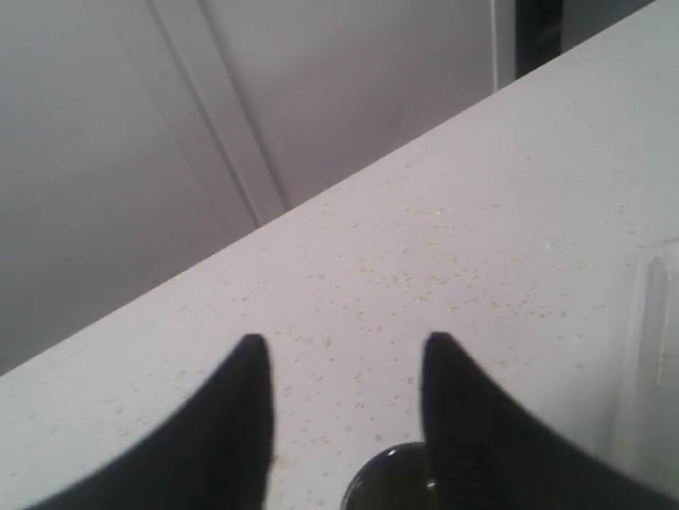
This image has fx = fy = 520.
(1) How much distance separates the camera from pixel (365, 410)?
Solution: I'd say 31.5 cm.
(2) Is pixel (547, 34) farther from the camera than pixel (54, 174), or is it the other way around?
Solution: pixel (547, 34)
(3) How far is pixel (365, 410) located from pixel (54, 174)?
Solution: roughly 63.3 cm
